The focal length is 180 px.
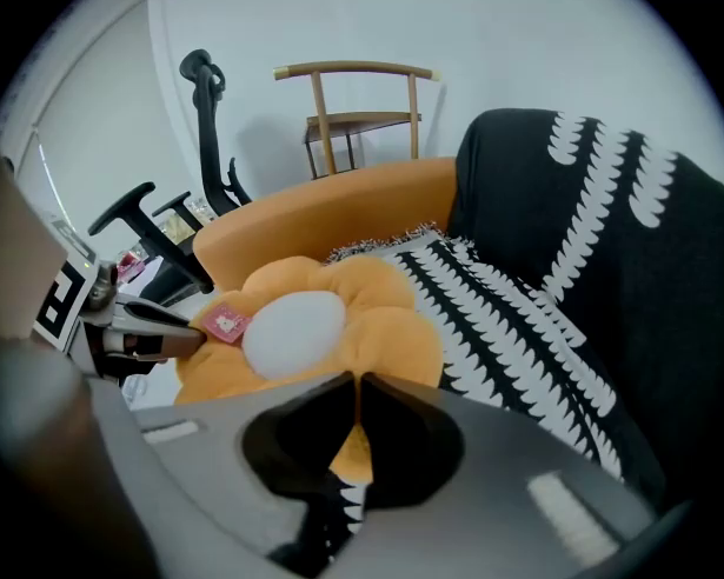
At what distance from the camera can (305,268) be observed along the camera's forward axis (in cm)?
23.6

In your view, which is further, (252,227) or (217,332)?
(252,227)

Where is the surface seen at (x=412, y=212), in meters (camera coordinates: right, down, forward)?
(0.100, -0.151, 0.327)

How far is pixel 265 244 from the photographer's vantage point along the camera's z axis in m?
0.288

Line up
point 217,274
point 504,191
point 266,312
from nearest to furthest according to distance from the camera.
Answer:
1. point 266,312
2. point 504,191
3. point 217,274

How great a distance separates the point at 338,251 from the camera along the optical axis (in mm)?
332

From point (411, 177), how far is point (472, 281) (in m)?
0.217

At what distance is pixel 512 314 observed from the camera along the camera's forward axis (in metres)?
0.205

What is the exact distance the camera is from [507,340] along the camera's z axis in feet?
0.590

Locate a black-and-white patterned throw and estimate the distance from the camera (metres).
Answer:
[512,315], 0.203 metres

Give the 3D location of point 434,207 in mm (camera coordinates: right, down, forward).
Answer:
(149, -166, 329)

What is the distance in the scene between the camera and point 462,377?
0.168 m

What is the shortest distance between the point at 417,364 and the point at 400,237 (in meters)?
0.288

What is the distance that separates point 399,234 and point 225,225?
13.10 inches

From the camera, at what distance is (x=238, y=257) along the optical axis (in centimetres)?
28.6

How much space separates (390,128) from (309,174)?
53.2 centimetres

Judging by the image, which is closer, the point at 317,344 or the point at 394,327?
the point at 394,327

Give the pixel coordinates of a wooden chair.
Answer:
(358, 107)

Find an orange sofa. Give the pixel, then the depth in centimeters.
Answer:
[324,221], 29.6 centimeters

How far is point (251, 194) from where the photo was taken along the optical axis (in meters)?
0.907
